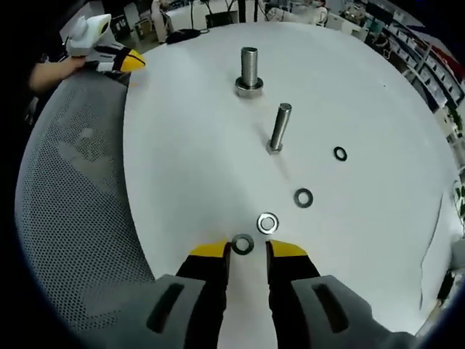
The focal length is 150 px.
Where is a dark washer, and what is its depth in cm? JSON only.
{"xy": [242, 244], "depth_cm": 12.4}
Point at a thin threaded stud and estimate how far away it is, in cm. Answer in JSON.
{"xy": [279, 127], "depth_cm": 11.9}
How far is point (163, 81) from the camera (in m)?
0.215
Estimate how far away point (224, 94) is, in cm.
18.8
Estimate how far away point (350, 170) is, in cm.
14.5
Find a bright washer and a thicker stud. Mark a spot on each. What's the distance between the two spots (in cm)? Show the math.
Bright washer: at (267, 222), depth ≈ 13.0 cm
Thicker stud: at (249, 71), depth ≈ 14.9 cm
Offset in the image plane ≈ 16.2 cm
Depth offset = 14.9 − 13.0 = 1.9 cm
Total distance = √(offset in the image plane² + depth offset²) = √(16.2² + 1.9²) = 16.3 cm
